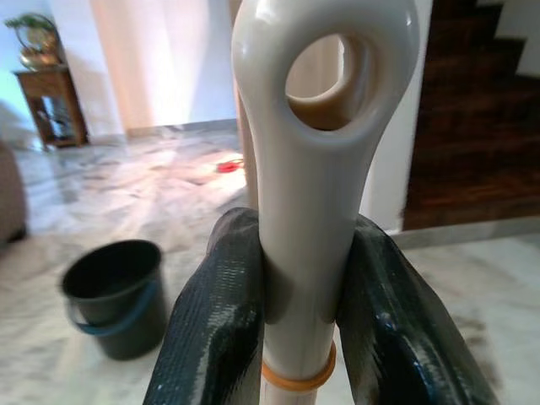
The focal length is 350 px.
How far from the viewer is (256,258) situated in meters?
0.070

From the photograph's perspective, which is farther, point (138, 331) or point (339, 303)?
point (138, 331)

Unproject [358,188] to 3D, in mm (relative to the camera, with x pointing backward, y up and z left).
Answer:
(-68, 2, -17)

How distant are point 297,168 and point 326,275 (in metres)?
0.027

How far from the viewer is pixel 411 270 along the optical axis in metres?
0.072

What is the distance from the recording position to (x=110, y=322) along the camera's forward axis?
0.864 metres

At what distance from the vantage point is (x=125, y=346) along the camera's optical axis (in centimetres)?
92.1

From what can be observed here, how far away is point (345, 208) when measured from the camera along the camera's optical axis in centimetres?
6.8

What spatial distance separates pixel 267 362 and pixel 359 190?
0.057 meters

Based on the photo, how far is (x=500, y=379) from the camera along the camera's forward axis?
2.757ft

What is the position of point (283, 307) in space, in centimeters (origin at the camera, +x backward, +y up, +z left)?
(-7.9, -2.5, -0.3)

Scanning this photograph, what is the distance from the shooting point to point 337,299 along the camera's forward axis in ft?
0.271

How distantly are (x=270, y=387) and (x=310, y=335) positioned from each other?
0.071ft

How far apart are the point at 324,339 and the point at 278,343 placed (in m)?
0.013

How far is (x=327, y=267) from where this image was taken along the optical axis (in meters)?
0.073

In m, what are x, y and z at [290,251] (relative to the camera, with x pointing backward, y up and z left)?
(-0.069, -0.010, -0.004)

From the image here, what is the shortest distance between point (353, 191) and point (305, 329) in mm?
39

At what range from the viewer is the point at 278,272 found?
2.87 inches
